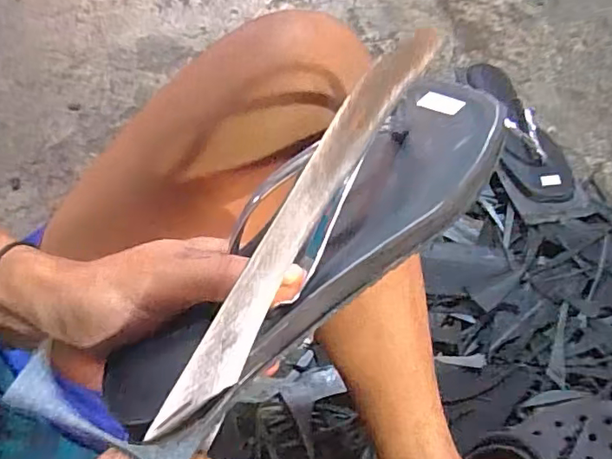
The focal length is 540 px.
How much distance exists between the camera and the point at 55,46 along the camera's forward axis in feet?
2.58

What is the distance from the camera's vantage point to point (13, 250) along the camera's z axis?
263 mm

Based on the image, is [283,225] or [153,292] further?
[153,292]

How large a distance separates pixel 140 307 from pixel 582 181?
65.0cm

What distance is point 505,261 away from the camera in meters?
0.63

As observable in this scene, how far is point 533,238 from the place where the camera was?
0.65 metres

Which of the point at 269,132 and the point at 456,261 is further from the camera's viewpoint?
the point at 456,261

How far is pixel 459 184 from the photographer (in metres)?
0.25

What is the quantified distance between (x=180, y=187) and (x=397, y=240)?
0.14 metres

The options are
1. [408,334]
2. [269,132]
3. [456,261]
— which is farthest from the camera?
[456,261]

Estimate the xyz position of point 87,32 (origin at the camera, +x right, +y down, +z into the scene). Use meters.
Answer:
(-0.325, -0.292, 0.804)

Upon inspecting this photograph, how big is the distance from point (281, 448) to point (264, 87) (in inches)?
14.70

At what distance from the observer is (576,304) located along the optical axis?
0.62 m

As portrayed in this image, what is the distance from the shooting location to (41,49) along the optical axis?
0.78m

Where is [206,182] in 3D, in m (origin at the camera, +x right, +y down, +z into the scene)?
(-0.058, -0.027, 0.314)

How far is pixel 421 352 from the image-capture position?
39.2cm

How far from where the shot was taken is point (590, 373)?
0.58m

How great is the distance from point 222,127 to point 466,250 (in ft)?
1.39

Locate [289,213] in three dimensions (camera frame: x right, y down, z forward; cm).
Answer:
(-0.6, -0.6, 20.1)

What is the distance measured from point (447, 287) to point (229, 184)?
37.8cm

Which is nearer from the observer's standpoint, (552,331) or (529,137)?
(552,331)

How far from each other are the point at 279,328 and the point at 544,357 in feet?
1.51

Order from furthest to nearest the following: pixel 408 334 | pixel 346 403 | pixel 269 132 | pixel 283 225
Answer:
pixel 346 403 → pixel 408 334 → pixel 269 132 → pixel 283 225
